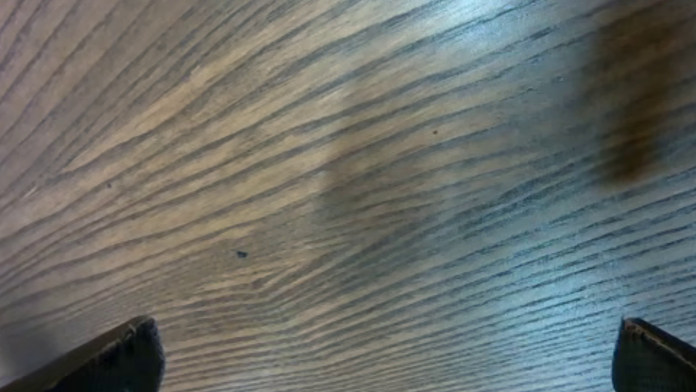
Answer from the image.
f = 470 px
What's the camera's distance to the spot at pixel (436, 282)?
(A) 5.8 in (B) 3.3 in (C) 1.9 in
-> A
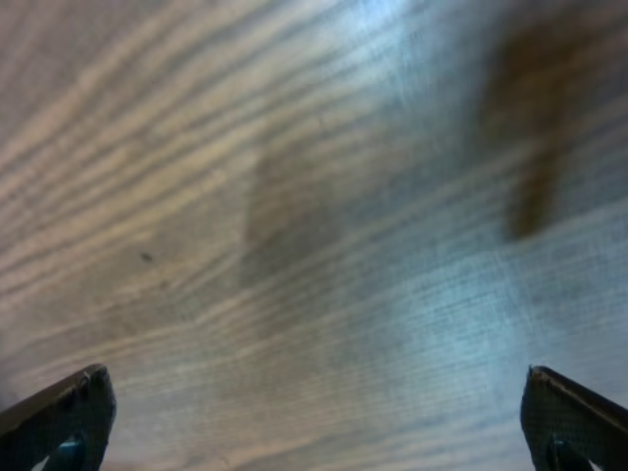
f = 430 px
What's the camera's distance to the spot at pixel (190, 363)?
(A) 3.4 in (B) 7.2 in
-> B
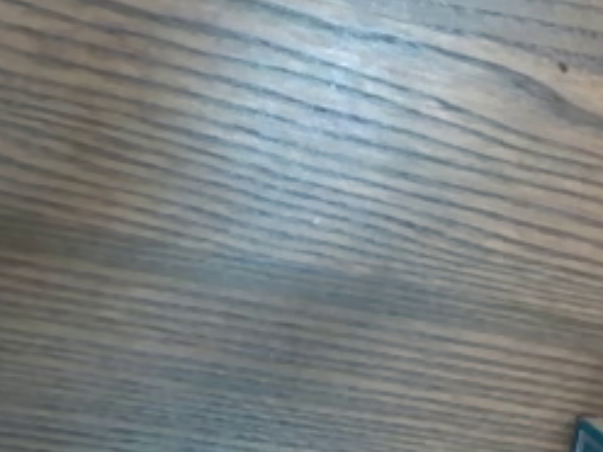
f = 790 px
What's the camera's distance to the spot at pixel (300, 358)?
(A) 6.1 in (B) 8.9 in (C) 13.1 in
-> B
